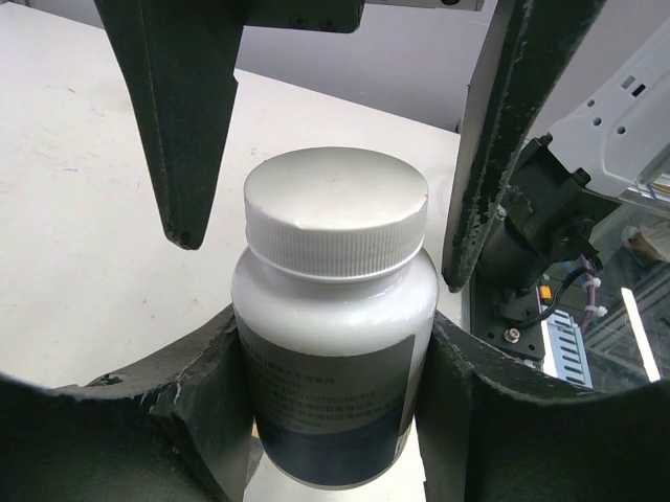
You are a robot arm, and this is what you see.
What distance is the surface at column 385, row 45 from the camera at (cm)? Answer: The depth is 59.3cm.
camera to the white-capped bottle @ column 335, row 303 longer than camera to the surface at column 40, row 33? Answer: Nope.
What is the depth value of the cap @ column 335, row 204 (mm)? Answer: About 79mm.
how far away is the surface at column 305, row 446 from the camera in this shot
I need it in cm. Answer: Approximately 10.3cm.
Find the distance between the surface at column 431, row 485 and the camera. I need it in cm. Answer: Maybe 10.8cm.
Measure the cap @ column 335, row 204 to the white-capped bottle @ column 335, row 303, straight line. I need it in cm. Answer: The distance is about 2.0cm.
